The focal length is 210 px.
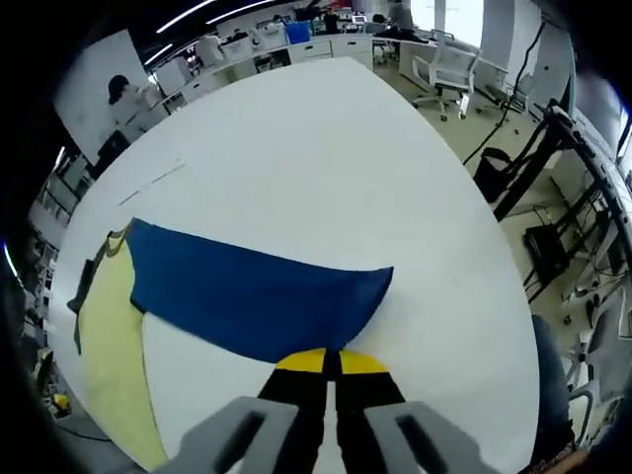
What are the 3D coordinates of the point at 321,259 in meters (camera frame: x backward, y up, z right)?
(-0.194, -0.005, -0.006)

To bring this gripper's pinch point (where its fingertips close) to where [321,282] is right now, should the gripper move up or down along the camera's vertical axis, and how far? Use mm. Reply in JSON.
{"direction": "up", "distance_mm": 32}

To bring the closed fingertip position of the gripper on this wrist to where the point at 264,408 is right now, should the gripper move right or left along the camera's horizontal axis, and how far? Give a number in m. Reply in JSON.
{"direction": "left", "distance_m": 0.033}

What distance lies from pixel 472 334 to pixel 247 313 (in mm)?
198

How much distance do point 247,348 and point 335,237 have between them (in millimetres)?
131

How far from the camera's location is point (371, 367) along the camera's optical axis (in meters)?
0.09

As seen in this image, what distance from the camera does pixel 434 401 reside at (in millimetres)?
124

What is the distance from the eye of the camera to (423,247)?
18.5 cm

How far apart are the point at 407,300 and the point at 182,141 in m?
0.61

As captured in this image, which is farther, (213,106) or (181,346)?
(213,106)

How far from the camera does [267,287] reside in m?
0.17

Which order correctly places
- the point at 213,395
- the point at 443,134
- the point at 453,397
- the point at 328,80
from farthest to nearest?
the point at 443,134 → the point at 328,80 → the point at 213,395 → the point at 453,397

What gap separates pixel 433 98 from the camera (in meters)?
1.58

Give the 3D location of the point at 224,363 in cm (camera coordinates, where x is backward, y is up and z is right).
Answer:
(-15.9, -10.4, -9.7)

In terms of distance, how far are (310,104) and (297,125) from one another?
9.6 centimetres

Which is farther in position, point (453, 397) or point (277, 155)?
point (277, 155)

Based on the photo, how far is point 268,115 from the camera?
0.35 meters

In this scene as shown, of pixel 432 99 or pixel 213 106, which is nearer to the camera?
pixel 213 106

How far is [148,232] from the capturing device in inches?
9.43

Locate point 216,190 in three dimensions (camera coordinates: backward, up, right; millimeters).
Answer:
(-263, 93, -162)

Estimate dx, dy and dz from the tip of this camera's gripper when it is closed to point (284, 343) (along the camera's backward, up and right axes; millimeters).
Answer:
(-20, -13, -44)

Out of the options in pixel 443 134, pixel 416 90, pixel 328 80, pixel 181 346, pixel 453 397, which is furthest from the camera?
pixel 416 90

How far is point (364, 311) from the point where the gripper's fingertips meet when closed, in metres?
0.02

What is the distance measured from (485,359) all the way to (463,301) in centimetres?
6.2

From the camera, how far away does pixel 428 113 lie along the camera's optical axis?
1.69 meters

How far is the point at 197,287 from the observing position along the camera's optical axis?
17.7cm

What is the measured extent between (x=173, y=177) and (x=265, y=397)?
43.5cm
